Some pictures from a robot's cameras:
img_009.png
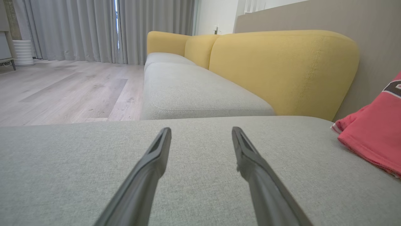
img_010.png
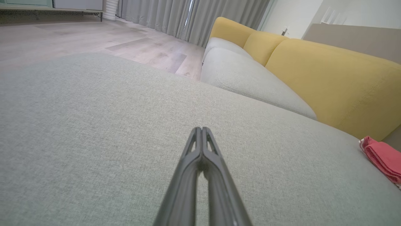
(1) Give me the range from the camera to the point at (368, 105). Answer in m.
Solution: roughly 0.605 m
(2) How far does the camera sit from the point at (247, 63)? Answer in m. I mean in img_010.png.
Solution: roughly 1.087 m
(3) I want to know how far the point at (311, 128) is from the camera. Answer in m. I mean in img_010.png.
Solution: roughly 0.409 m
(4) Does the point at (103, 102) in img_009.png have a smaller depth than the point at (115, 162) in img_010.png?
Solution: no
